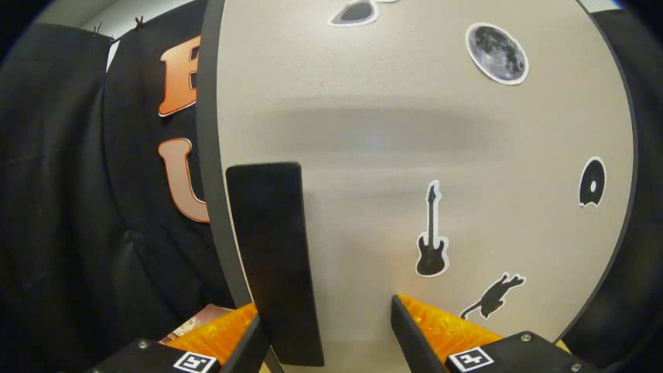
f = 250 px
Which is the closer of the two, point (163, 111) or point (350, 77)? point (350, 77)
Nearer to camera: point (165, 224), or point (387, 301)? point (387, 301)
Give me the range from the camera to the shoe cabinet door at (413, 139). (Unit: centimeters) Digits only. 12.2
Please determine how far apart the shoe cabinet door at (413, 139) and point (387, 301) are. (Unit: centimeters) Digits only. 11.0
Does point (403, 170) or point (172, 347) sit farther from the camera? point (403, 170)
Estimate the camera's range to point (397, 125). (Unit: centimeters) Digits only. 12.1
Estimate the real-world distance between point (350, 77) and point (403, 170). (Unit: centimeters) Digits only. 6.0
